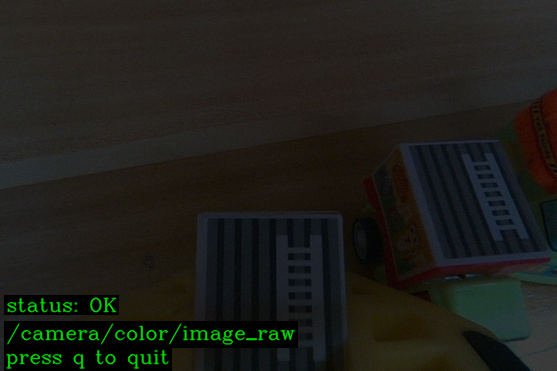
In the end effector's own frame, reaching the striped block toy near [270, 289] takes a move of 0.0 in to the right, 0.9 in up and 0.9 in back.
